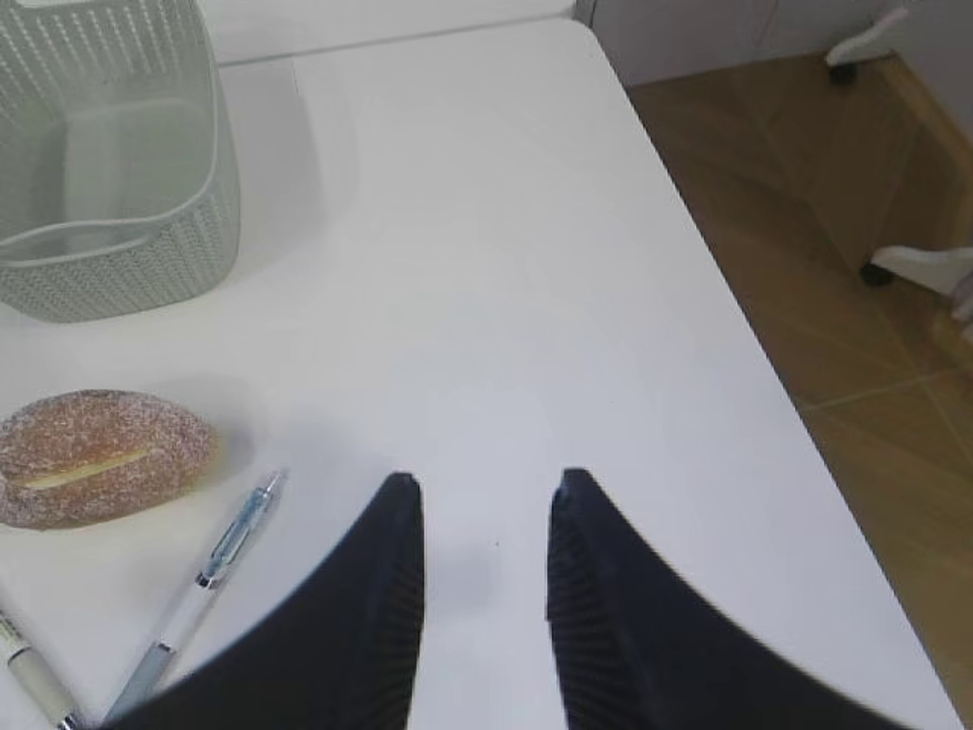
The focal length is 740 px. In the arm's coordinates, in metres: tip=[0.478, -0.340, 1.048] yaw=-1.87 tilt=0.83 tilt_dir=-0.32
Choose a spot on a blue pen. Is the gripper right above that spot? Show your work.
Blue pen: pixel (201, 593)
Where the gripper would land: (461, 604)
Error right in the picture ≈ -0.125 m
Error up in the picture ≈ 0.006 m
Picture right, in the arm's axes = (cos(yaw), sin(yaw)) = (cos(-1.87), sin(-1.87)) = (-0.295, -0.956)
Picture up, in the arm's axes = (-sin(yaw), cos(yaw)) = (0.956, -0.295)
Move = error right * picture right + error up * picture up = -0.125 * (-0.295, -0.956) + 0.006 * (0.956, -0.295) = (0.043, 0.118) m
New position = tip + move = (0.478, -0.340) + (0.043, 0.118) = (0.521, -0.222) m
Length of the move = sqrt(0.043^2 + 0.118^2) = 0.126 m
Lined up (within 0.02 m)? 0.126 >= 0.02, so no
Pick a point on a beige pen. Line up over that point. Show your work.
Beige pen: pixel (19, 654)
Where the gripper would land: (461, 604)
Error right in the picture ≈ -0.203 m
Error up in the picture ≈ -0.020 m
Picture right, in the arm's axes = (cos(yaw), sin(yaw)) = (cos(-1.87), sin(-1.87)) = (-0.295, -0.956)
Picture up, in the arm's axes = (-sin(yaw), cos(yaw)) = (0.956, -0.295)
Move = error right * picture right + error up * picture up = -0.203 * (-0.295, -0.956) + (-0.020) * (0.956, -0.295) = (0.041, 0.200) m
New position = tip + move = (0.478, -0.340) + (0.041, 0.200) = (0.519, -0.140) m
Length of the move = sqrt(0.041^2 + 0.200^2) = 0.204 m
Lined up before moving (within 0.02 m)? 0.204 >= 0.02, so no
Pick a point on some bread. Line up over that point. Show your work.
Bread: pixel (88, 457)
Where the gripper would land: (461, 604)
Error right in the picture ≈ -0.171 m
Error up in the picture ≈ 0.063 m
Picture right, in the arm's axes = (cos(yaw), sin(yaw)) = (cos(-1.87), sin(-1.87)) = (-0.295, -0.956)
Picture up, in the arm's axes = (-sin(yaw), cos(yaw)) = (0.956, -0.295)
Move = error right * picture right + error up * picture up = -0.171 * (-0.295, -0.956) + 0.063 * (0.956, -0.295) = (0.111, 0.145) m
New position = tip + move = (0.478, -0.340) + (0.111, 0.145) = (0.589, -0.195) m
Length of the move = sqrt(0.111^2 + 0.145^2) = 0.183 m
Lined up before moving (within 0.02 m)? 0.183 >= 0.02, so no
